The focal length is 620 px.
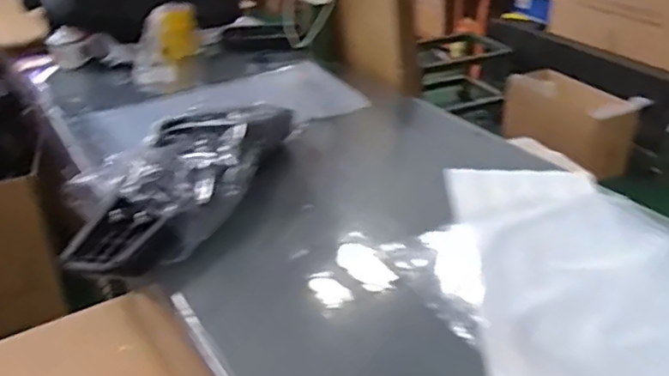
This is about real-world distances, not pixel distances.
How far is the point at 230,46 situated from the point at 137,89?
12.61 inches

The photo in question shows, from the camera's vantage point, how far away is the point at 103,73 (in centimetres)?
178.4

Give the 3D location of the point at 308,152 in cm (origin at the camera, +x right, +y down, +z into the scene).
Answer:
(-5.7, -7.8, 134.9)

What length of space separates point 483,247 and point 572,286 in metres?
0.157

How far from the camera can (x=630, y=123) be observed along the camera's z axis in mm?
2541

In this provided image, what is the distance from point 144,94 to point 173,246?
786mm

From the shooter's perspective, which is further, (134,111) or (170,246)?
(134,111)

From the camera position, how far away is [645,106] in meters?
2.503

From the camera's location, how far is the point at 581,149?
2668 mm

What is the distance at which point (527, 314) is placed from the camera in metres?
0.872

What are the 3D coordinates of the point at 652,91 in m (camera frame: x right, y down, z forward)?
(1.286, -0.390, 2.495)

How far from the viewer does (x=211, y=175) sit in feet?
3.448

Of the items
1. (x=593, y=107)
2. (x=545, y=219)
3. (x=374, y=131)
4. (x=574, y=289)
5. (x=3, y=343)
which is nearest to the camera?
(x=574, y=289)

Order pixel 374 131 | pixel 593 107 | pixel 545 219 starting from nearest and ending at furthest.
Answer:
1. pixel 545 219
2. pixel 374 131
3. pixel 593 107

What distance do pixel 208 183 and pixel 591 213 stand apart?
2.126ft

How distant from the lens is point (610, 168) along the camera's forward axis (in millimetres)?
2636

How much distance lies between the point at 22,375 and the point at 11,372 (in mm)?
21

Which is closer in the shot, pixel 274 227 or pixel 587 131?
pixel 274 227

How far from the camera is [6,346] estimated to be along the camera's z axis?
1167mm

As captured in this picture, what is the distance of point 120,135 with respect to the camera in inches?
58.61

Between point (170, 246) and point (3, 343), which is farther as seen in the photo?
point (3, 343)

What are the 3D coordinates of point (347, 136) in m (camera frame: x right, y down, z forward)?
(0.031, -0.120, 1.456)

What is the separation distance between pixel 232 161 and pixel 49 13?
0.976 m
